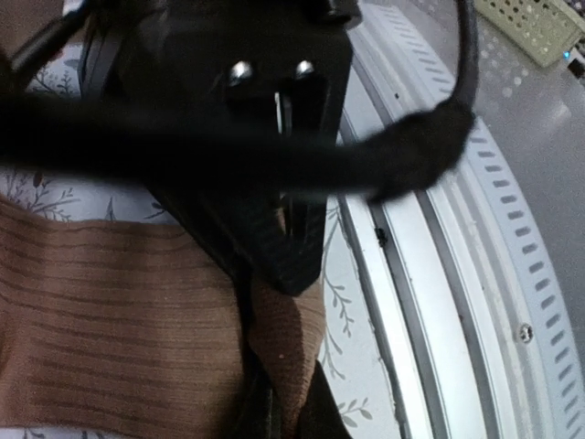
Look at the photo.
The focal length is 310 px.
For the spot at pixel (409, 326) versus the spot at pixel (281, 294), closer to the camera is the spot at pixel (281, 294).
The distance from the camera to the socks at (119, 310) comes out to 0.095 m.
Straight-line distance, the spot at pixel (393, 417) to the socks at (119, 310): 0.110 m.
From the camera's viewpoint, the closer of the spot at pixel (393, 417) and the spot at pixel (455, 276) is the spot at pixel (393, 417).
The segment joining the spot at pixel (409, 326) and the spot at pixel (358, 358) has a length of 0.026 m.
